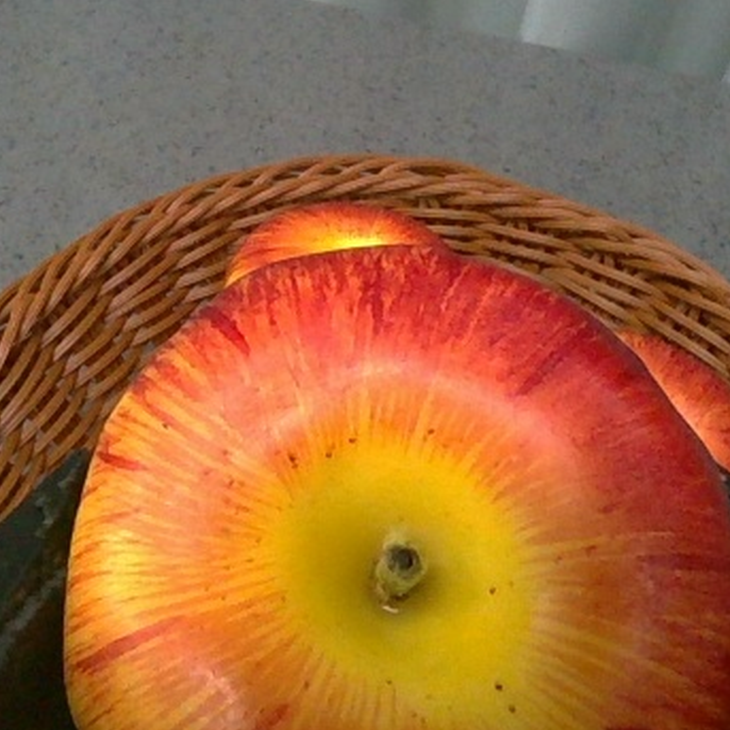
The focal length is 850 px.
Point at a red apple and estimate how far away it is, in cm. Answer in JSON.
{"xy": [337, 224], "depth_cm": 23.3}
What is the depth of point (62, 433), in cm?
23.2
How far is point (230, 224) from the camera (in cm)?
26.0
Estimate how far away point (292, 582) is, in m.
0.068
